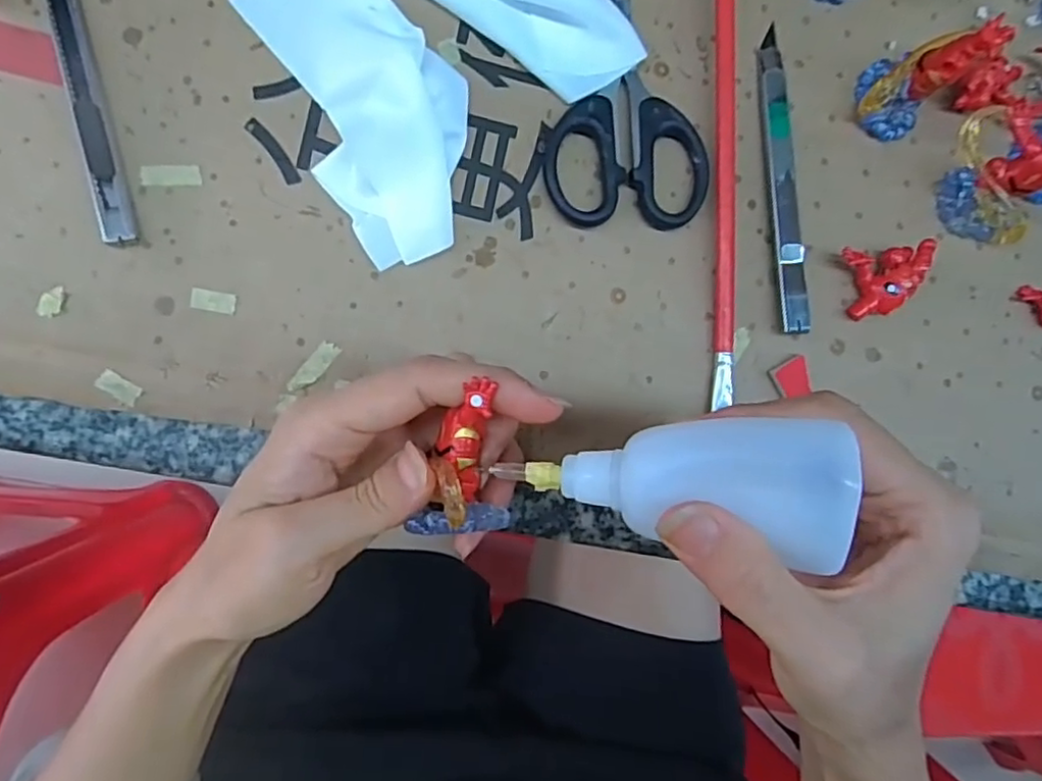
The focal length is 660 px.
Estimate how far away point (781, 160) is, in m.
0.27
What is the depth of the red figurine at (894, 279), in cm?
28.3
